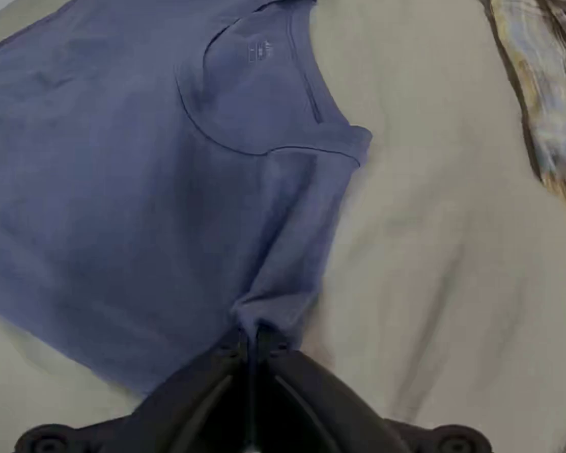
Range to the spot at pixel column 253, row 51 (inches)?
6.8 in

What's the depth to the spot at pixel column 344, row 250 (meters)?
0.128 m

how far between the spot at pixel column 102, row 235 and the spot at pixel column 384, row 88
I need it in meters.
0.188 m

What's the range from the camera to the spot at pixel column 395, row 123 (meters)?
0.154 m

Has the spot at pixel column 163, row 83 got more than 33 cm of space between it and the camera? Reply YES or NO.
NO

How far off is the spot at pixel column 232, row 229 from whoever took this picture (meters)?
0.132 m

